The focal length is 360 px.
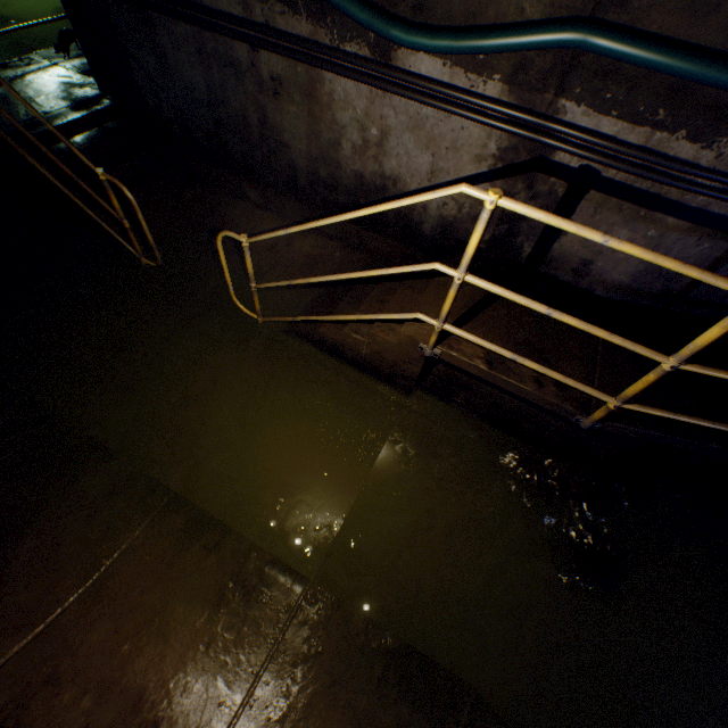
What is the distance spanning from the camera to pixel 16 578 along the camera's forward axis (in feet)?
7.59

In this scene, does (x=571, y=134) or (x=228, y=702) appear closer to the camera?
(x=228, y=702)

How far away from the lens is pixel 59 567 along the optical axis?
7.94 feet

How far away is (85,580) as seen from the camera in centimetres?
240

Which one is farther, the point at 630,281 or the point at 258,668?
the point at 630,281

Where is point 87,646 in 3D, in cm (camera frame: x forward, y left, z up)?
(215, 164, -167)

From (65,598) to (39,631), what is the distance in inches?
7.2

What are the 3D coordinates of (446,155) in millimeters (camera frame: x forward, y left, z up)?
(3113, -705, 1785)

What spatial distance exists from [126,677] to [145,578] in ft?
1.72

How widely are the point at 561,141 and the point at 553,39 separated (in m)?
0.61

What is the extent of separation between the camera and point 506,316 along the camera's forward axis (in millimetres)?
3072

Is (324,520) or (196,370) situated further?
(196,370)

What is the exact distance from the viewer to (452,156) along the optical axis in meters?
3.10

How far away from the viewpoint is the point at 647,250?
1.66m

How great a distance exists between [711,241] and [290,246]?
382cm

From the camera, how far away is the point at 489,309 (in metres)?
3.10

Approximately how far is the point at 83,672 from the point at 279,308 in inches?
122

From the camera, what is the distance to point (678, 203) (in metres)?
2.59

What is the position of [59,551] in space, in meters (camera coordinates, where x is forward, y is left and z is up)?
(2.48, 2.08, -1.28)

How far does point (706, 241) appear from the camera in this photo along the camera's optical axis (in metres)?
2.77

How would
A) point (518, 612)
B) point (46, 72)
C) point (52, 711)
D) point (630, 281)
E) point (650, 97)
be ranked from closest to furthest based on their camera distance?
point (52, 711) < point (650, 97) < point (518, 612) < point (630, 281) < point (46, 72)

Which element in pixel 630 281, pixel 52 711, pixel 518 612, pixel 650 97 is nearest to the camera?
pixel 52 711

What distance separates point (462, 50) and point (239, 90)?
2.30 metres
